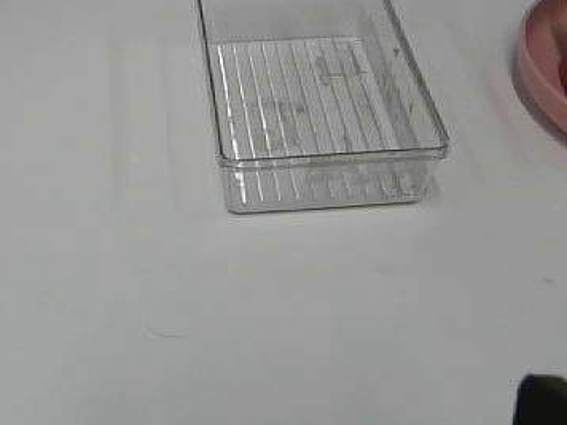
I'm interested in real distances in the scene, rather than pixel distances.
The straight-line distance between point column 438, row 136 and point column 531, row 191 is 79mm.
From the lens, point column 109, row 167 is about 498mm away.
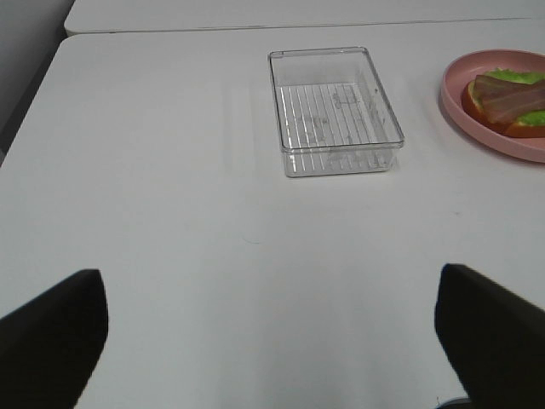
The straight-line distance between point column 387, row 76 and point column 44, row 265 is 494mm.
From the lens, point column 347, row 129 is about 534mm away.
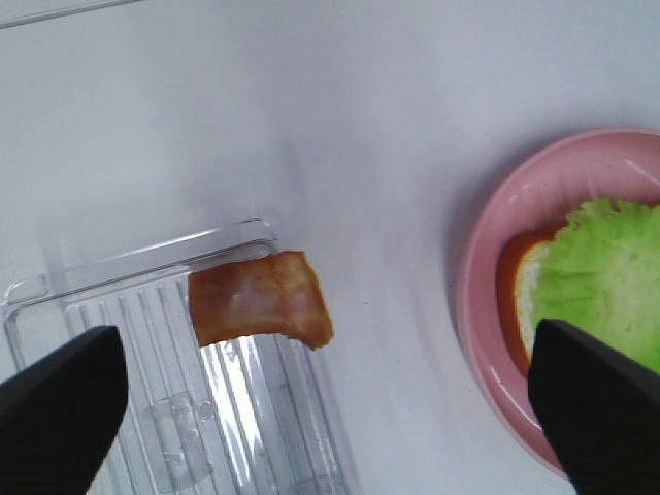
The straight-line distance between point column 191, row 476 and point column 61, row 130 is 214mm.
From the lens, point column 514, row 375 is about 308mm away.
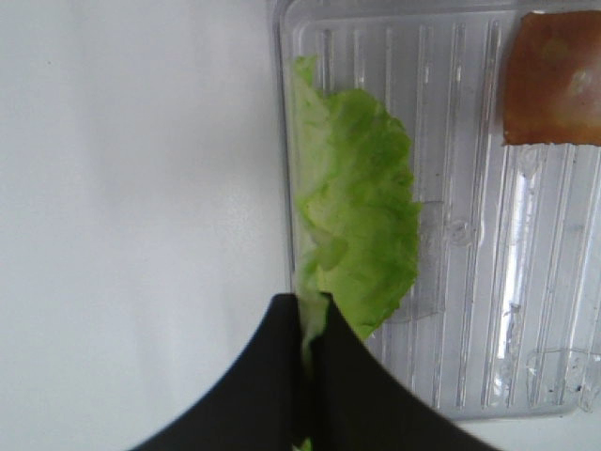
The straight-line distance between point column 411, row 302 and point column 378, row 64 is 95mm.
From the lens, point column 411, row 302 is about 191mm away.
